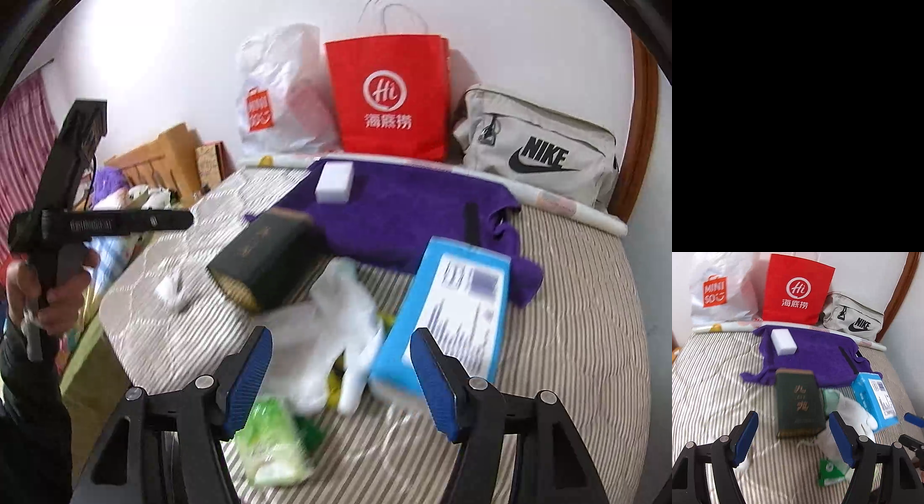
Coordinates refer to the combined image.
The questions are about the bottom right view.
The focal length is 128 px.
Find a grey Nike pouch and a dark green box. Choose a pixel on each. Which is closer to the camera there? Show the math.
Grey Nike pouch: pixel (854, 319), depth ≈ 45.7 cm
Dark green box: pixel (799, 404), depth ≈ 20.5 cm
Depths: 20.5 < 45.7
Closer to the camera: dark green box
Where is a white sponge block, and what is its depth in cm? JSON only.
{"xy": [784, 341], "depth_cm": 33.8}
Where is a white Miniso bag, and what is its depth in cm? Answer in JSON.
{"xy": [719, 288], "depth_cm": 25.2}
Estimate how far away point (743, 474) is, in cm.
16.5
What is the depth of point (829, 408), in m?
0.268
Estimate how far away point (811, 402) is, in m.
0.212
